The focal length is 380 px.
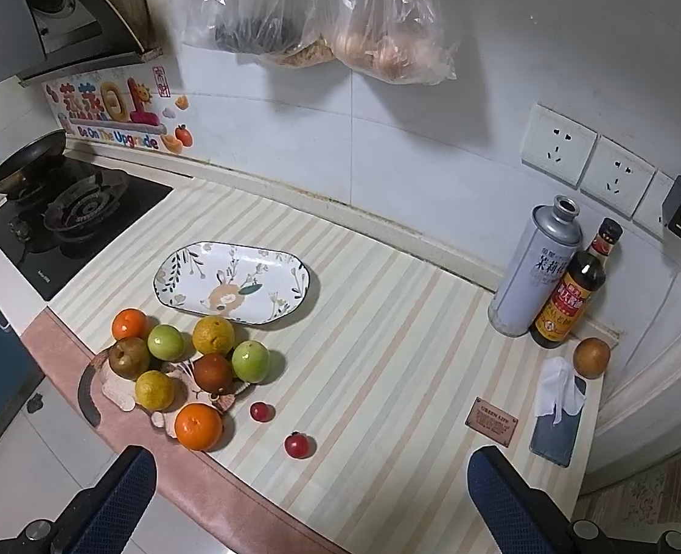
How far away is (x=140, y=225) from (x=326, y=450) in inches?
24.49

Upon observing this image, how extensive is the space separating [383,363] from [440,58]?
40.9 cm

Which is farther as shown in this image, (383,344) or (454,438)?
(383,344)

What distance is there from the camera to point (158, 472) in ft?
1.333

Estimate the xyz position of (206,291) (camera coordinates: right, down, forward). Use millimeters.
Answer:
(-225, 21, 606)

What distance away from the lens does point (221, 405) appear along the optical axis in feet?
1.567

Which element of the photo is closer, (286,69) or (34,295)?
(286,69)

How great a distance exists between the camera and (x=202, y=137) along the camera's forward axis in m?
0.770

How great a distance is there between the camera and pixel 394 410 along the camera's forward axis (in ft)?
1.581

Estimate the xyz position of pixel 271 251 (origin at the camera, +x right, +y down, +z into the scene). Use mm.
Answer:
(-117, -45, 641)

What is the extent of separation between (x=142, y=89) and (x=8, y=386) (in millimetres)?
1330

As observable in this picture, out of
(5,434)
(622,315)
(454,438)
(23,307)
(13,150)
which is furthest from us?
(5,434)

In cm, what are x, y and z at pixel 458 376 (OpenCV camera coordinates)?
(17.4, 13.9, 51.7)

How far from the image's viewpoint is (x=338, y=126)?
0.588 meters

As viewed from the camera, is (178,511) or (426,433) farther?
(178,511)

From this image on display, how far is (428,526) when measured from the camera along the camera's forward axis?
37.5 centimetres

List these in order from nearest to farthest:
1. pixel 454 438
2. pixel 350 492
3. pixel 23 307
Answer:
pixel 350 492 → pixel 454 438 → pixel 23 307

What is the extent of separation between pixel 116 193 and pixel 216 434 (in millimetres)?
645

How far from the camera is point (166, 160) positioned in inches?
34.38

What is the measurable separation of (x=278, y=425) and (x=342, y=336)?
0.166m

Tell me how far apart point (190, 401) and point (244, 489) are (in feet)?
0.497

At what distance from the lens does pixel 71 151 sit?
108.7cm

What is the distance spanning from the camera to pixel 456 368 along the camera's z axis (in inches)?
20.72
